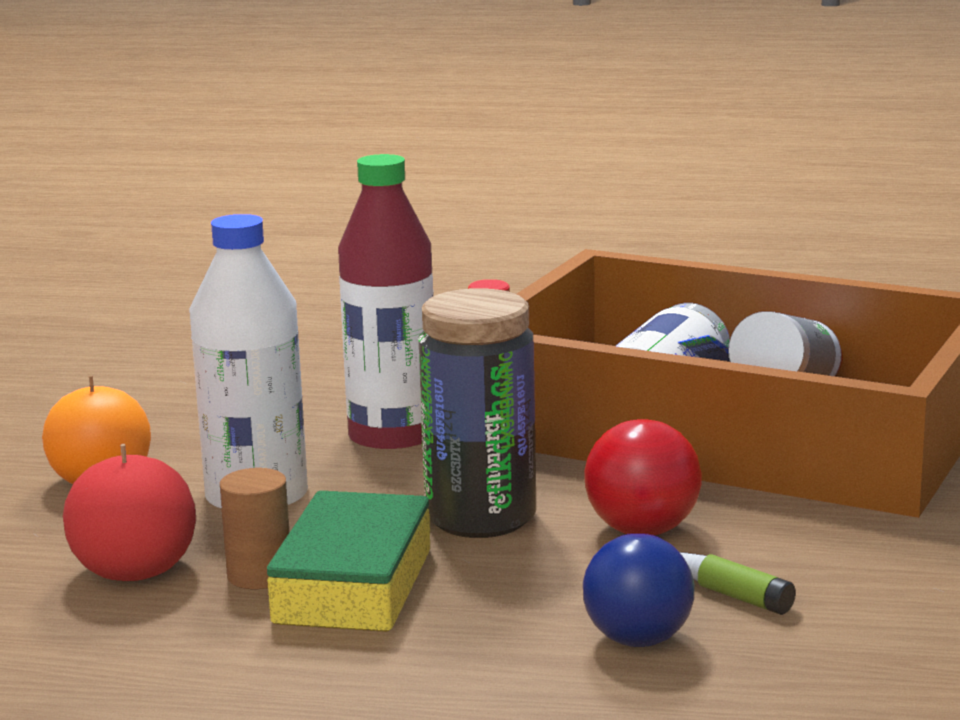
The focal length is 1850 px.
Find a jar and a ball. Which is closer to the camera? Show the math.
Jar: pixel (478, 412), depth ≈ 103.1 cm
Ball: pixel (638, 590), depth ≈ 90.7 cm
Compare the depths: 90.7 < 103.1
Closer: ball
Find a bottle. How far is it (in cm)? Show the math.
Location: (786, 344)
Endpoints: (783, 369), (791, 316)
Apparent size = sqrt((791 - 783)^2 + (369 - 316)^2) = 54 px
Physical size ≈ 3.3 cm
Depth = focal length * physical size / apparent size = 1850 * 3.3 / 54 = 113.1 cm
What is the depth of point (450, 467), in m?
1.047
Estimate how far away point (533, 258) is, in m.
1.588
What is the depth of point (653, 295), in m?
1.319
